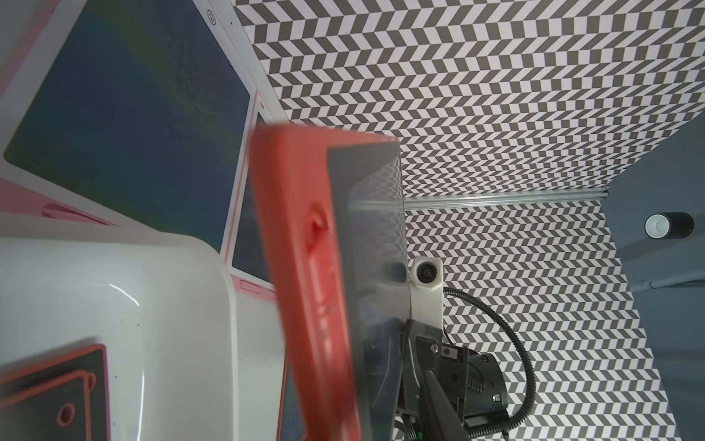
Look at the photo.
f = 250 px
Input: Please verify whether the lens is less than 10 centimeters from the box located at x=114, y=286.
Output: No
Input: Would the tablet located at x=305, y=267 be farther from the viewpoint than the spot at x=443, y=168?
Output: No
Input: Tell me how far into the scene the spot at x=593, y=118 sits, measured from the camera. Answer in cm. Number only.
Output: 55.1
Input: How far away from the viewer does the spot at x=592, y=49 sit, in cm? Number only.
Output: 40.8
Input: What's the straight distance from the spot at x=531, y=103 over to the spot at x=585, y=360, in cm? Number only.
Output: 69.9
